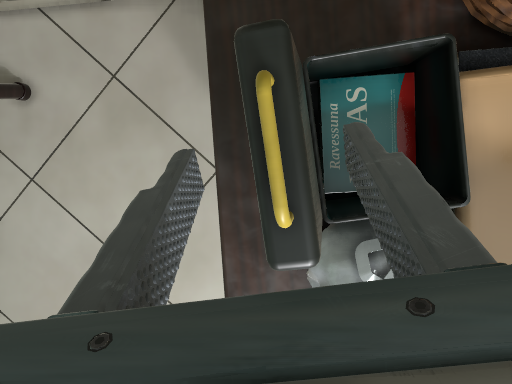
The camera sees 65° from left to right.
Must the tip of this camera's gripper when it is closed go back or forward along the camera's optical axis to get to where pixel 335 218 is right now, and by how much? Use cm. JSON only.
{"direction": "forward", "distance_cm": 16.2}

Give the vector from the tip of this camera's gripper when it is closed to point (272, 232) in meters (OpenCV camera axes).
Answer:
(0.002, 0.042, 0.035)

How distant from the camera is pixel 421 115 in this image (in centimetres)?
44.1

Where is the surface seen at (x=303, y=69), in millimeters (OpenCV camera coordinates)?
(42, -108, 353)

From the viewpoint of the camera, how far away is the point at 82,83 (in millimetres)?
1288

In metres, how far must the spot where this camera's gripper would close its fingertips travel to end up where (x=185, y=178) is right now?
0.049

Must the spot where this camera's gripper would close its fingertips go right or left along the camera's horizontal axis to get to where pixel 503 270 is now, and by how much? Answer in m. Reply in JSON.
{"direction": "right", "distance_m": 0.038}

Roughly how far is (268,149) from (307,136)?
7.1cm

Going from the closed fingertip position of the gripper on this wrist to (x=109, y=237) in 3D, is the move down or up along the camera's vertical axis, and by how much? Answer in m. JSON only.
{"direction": "down", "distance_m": 0.033}

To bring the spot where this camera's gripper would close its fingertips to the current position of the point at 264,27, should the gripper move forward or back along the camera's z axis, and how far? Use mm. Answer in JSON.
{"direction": "forward", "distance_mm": 20}

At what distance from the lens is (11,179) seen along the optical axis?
134.7cm

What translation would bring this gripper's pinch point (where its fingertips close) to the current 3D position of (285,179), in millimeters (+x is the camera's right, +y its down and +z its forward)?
(10, 10, 29)

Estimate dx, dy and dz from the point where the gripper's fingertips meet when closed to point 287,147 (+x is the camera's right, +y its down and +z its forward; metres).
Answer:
(0.011, -0.008, 0.026)

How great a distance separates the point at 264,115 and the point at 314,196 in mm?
75

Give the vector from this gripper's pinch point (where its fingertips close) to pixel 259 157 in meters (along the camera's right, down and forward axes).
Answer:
(-0.006, -0.003, 0.030)

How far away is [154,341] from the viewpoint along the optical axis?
73mm

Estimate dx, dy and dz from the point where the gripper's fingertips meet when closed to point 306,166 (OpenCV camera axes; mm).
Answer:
(22, 2, 30)

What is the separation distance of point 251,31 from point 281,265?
0.138 m

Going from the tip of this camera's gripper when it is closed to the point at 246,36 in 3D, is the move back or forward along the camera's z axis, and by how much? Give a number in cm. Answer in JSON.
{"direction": "forward", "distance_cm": 2.2}

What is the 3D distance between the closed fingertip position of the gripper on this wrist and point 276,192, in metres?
0.019
